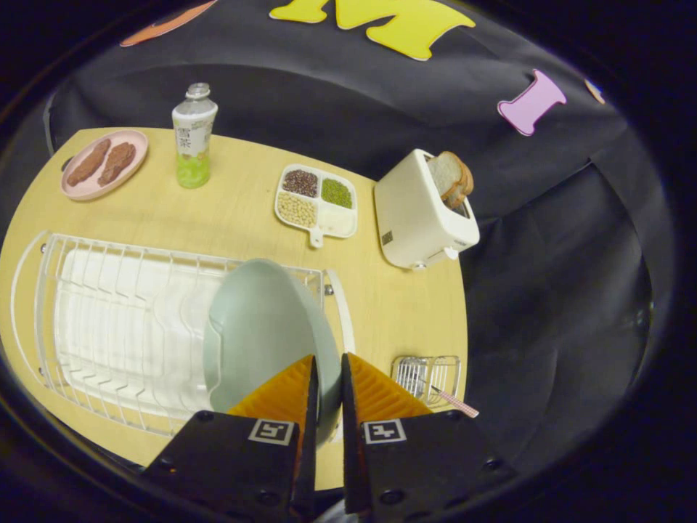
what is distance of pixel (290, 140) to the camera ~50.7 centimeters.
Are the camera and pixel (385, 110) separated by more than 70 centimeters? No.
What is the distance between the camera and pixel (311, 232)? ~40.1 centimeters.
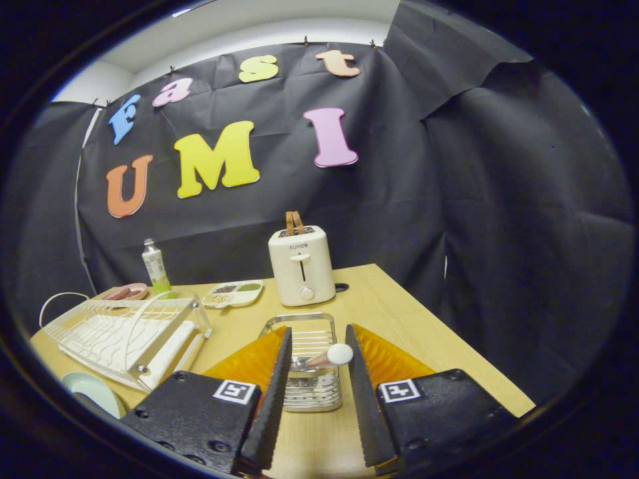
what is distance of the divided tray seen at (232, 293) to the camera ~51.0 centimeters.
Are the camera and pixel (295, 277) separated by more than 19 centimeters? Yes.
What is the distance between the camera and the cream toaster seen at (301, 265)? ~41.1 centimeters.
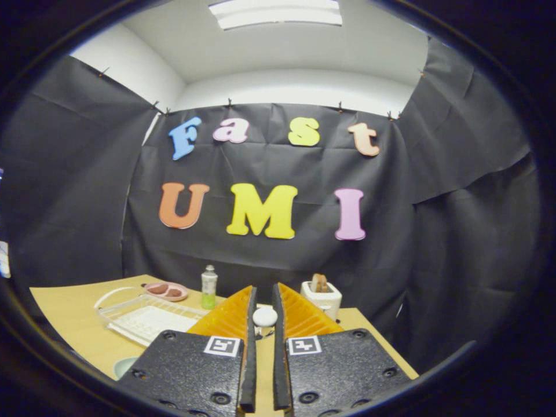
what is distance of pixel (157, 140) to the camera ~109.4 centimeters.
Are the camera and pixel (190, 86) separated by more than 300 centimeters? No.
What is the distance between the camera and pixel (357, 269)? ~84.8 centimeters.
